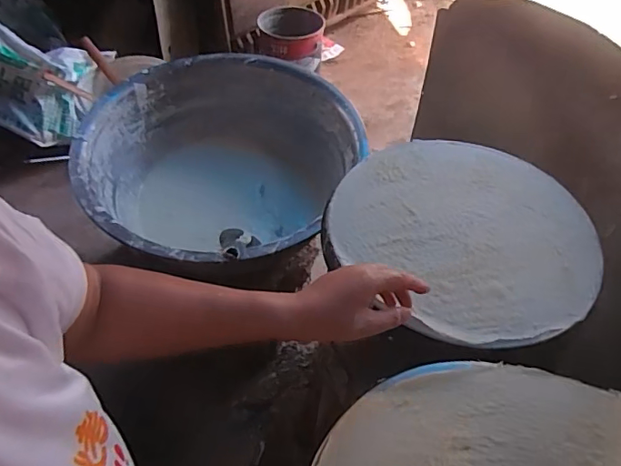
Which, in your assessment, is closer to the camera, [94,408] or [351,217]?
[94,408]

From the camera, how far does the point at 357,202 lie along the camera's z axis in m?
0.75

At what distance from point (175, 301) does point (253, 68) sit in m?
0.85

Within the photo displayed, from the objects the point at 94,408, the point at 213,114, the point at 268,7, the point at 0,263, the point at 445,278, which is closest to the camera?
the point at 0,263

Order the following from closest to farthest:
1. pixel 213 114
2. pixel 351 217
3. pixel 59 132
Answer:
pixel 351 217, pixel 213 114, pixel 59 132

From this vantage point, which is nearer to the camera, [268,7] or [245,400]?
[245,400]

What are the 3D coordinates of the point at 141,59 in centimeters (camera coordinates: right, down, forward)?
(-46.8, -48.0, 141.6)

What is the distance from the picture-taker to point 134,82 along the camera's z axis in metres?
1.09

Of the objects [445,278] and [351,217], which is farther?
[351,217]

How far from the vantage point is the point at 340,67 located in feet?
8.95

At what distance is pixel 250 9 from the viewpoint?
7.865 feet

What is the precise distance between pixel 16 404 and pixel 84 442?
0.07 meters

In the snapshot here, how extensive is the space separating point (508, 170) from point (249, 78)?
666 mm

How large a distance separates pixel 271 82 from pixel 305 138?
15.5 cm

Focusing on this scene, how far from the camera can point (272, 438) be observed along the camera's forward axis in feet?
4.53

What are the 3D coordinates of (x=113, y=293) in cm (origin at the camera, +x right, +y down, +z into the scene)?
(-17.5, 5.4, 45.4)

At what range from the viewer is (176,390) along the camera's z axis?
4.790 feet

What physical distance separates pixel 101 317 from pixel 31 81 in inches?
74.04

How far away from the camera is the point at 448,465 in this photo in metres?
0.50

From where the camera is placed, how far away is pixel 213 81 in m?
1.20

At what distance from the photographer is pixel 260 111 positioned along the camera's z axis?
4.068 feet

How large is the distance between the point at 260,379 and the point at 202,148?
2.218 feet

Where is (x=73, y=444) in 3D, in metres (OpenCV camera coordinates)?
(-0.143, 0.128, 0.310)
